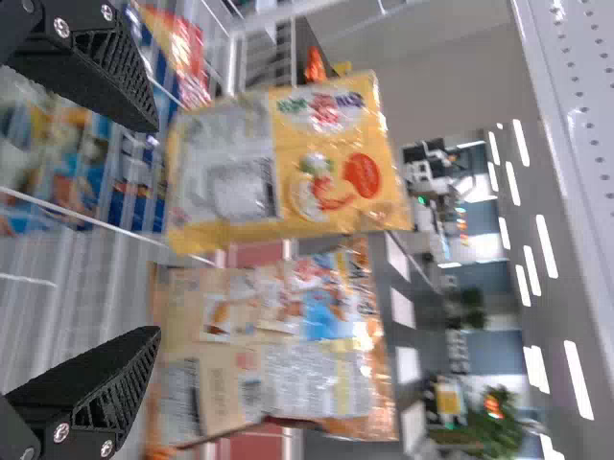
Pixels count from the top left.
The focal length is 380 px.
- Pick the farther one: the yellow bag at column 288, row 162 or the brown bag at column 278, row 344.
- the yellow bag
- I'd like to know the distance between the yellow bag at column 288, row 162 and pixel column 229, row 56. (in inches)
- about 10.4 in
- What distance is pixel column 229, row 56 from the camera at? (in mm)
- about 525 mm
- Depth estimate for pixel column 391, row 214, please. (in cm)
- about 35.6 cm
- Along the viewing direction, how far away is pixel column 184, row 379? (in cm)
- about 29.2 cm
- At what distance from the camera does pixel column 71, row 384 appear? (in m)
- about 0.109 m
